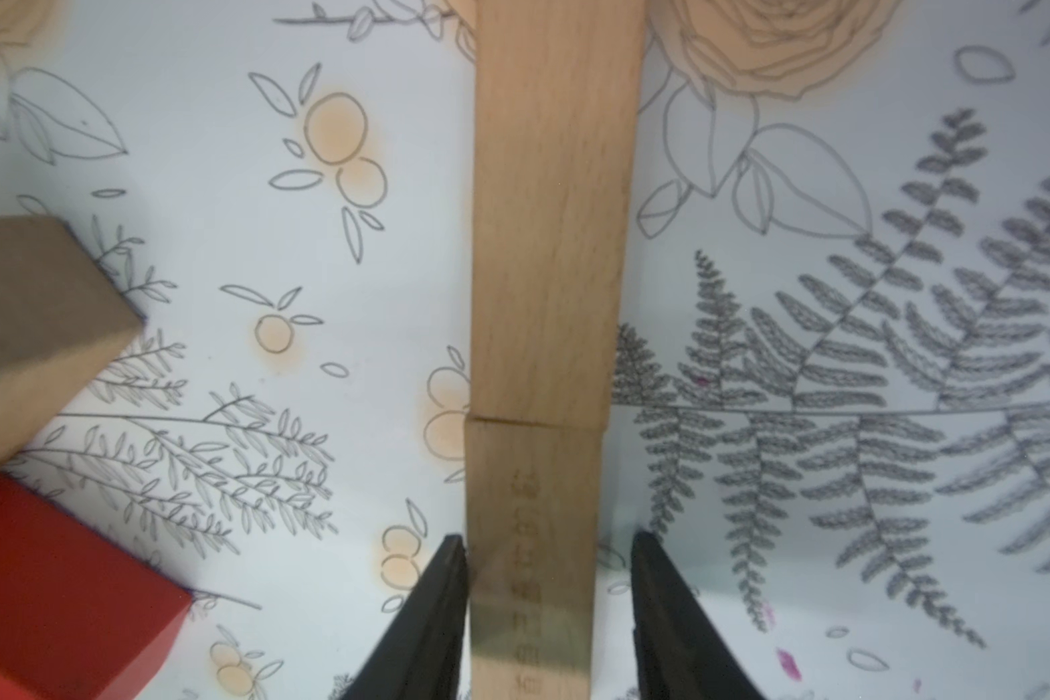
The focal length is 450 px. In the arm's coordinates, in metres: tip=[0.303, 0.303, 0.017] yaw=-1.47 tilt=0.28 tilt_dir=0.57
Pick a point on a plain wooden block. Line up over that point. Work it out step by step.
Plain wooden block: at (11, 319)
Spot straight below the gripper: (545, 557)
Offset right in the picture ~ -0.093 m
Offset up in the picture ~ 0.050 m
Picture right, in the arm's axes = (cos(yaw), sin(yaw)) = (cos(-1.47), sin(-1.47)) = (0.101, -0.995)
Picture up, in the arm's axes = (-sin(yaw), cos(yaw)) = (0.995, 0.101)
Move = offset right * picture right + offset up * picture up = -0.093 * (0.101, -0.995) + 0.050 * (0.995, 0.101) = (0.040, 0.098) m
Goal = tip + move = (0.303, 0.303) + (0.040, 0.098) = (0.343, 0.401) m
Distance to move = sqrt(0.040**2 + 0.098**2) = 0.106 m
Lined up already (within 0.02 m)? 0.106 >= 0.02, so no
